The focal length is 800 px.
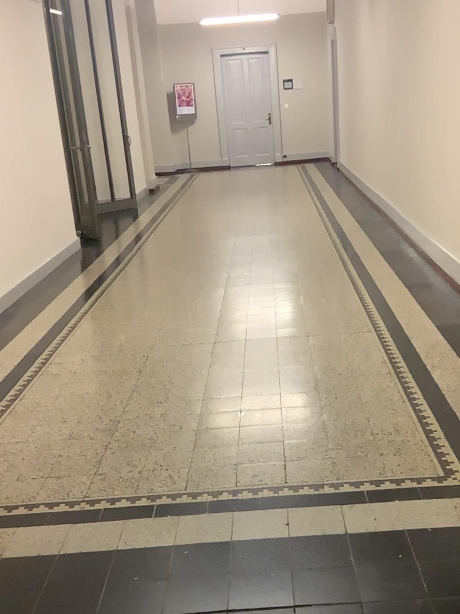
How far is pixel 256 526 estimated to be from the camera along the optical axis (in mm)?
2790

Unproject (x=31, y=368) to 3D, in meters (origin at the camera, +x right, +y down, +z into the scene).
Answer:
(-1.19, 0.37, 4.80)

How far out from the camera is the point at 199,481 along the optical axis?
314 cm

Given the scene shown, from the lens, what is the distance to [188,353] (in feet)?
15.6

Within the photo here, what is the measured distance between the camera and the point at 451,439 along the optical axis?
10.9ft

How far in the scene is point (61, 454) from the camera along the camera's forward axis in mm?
3507

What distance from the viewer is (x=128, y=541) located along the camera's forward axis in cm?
276

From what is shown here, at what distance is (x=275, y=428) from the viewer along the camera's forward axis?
359 cm

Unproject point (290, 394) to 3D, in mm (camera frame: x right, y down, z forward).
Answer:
(303, 442, 3983)

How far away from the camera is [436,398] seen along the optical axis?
3.75 m

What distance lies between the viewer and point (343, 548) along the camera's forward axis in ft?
8.53

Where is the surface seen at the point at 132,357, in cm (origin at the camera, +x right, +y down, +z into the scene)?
(-58, 30, 479)
